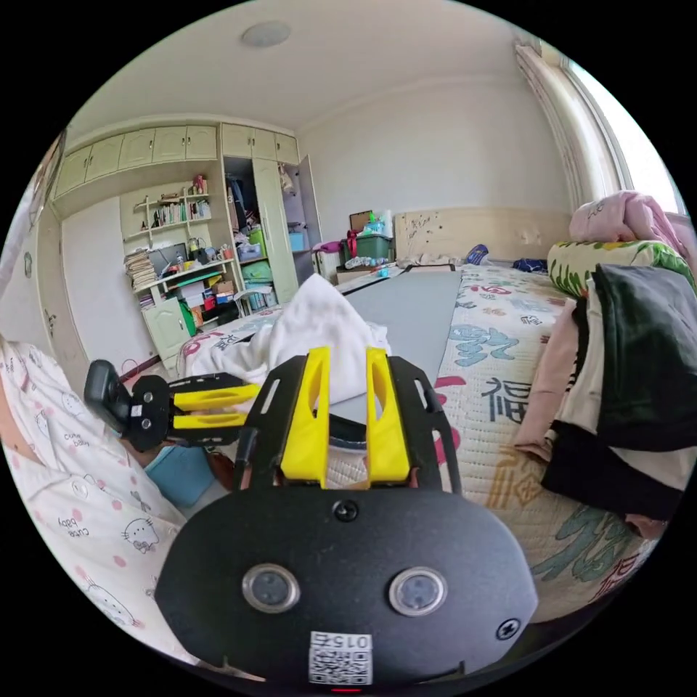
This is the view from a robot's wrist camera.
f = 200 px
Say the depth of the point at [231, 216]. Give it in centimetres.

around 226.5 centimetres

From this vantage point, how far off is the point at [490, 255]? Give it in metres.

around 1.923 metres

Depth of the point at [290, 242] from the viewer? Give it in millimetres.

around 3150 millimetres

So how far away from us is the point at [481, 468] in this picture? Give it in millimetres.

around 170 millimetres

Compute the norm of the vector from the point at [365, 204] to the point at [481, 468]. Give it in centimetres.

around 330.8 centimetres

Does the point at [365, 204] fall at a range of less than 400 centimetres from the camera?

yes

